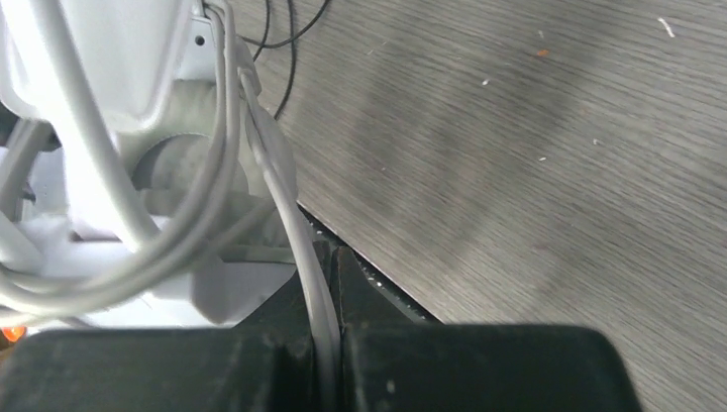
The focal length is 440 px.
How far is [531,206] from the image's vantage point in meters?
0.222

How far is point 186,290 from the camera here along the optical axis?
3.90 inches

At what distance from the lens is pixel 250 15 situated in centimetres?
33.6

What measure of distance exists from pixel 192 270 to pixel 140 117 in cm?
3.7

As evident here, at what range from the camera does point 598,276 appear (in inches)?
8.14

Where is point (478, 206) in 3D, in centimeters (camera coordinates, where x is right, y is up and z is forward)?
(6.1, 0.0, 23.9)

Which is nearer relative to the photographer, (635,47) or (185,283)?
(185,283)

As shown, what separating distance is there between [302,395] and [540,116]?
0.201 meters

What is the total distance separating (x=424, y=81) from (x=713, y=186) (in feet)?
0.464

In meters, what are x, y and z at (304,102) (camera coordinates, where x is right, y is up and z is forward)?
(-0.042, 0.074, 0.309)

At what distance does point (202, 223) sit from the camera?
101 millimetres

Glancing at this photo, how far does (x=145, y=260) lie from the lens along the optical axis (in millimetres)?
91

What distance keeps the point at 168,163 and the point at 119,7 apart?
0.095 metres

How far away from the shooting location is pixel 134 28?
0.082 metres

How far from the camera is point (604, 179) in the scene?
20.2 centimetres

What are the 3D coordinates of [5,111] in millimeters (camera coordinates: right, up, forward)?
(-302, 80, 348)

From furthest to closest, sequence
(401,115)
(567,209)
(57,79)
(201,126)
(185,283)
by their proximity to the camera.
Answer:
(401,115)
(567,209)
(201,126)
(185,283)
(57,79)

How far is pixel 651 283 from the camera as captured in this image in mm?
195

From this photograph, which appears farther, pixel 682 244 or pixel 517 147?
pixel 517 147

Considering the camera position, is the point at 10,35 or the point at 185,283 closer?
the point at 10,35

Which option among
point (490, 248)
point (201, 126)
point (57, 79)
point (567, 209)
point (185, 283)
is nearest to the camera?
point (57, 79)

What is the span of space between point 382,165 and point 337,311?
191 millimetres
